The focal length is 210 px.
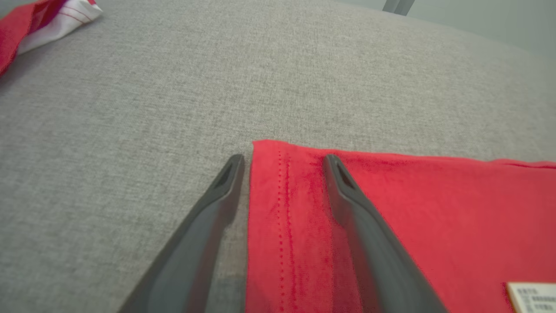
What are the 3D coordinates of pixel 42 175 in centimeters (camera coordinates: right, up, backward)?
(-10.1, -1.1, -8.6)

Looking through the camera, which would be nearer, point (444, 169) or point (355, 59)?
point (444, 169)

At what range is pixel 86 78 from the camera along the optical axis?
0.12 meters

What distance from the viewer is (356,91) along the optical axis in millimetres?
135

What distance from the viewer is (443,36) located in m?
0.21

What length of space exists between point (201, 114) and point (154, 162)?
33mm

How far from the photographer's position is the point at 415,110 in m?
0.13

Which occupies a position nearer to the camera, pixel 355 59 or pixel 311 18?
pixel 355 59

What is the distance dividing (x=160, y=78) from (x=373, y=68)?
0.14 m

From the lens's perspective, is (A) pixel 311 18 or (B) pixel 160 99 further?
(A) pixel 311 18

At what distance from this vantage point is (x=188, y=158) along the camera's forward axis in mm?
97

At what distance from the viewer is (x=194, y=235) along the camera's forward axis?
0.07 meters

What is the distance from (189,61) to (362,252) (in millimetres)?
139

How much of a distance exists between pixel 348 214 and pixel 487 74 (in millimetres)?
198

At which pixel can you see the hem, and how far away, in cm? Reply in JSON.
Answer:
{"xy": [278, 174], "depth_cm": 9.7}

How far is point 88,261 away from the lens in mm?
73

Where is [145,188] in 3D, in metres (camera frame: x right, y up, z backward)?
(-0.055, -0.016, -0.088)

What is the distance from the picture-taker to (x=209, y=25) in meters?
0.16
